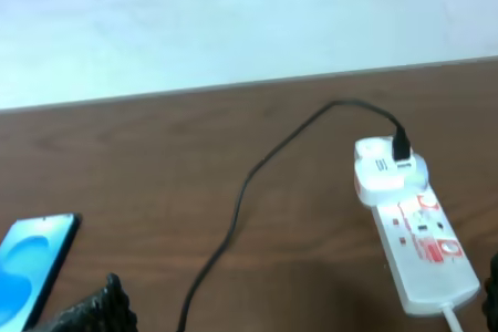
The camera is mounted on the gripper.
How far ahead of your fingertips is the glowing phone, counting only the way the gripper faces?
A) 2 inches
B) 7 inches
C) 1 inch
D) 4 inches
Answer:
B)
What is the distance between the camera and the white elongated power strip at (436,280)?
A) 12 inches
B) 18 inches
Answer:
A)
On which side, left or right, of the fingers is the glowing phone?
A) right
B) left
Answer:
B)
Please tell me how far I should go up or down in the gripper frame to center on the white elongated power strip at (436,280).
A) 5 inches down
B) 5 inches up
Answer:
A)
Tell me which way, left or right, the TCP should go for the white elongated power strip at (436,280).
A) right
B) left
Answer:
A)
